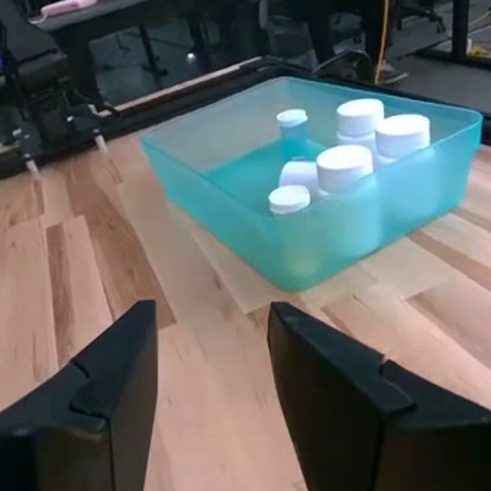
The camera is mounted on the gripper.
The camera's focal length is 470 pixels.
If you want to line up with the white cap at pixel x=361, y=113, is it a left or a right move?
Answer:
right
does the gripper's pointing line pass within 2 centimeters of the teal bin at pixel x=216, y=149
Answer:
No
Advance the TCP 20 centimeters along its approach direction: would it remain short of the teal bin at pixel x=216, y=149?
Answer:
Yes
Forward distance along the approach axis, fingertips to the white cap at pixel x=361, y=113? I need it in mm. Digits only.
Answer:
287
